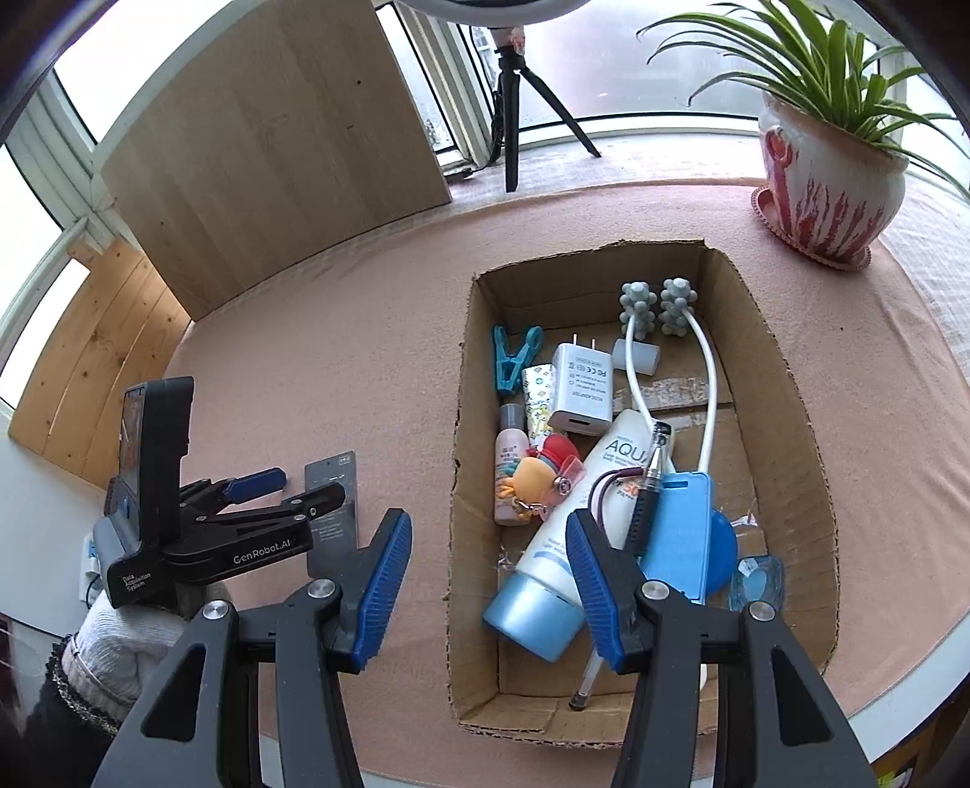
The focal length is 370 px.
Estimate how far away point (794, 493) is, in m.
0.135
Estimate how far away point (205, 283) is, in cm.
48.9
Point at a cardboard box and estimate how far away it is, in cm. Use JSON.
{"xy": [503, 690], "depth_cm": 16.5}
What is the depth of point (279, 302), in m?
0.437
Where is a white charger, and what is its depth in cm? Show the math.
Position in the image: (584, 370)
Endpoints: (579, 432), (585, 346)
Apparent span = √((585 − 579)² + (432 − 346)²) = 86 px
Actual span ≈ 5.1 cm
Distance from the camera = focal length × actual span ÷ apparent span = 370 × 5.1 ÷ 86 = 21.9 cm
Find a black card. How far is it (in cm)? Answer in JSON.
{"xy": [334, 531], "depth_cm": 24.6}
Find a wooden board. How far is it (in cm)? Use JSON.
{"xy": [284, 143], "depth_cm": 33.4}
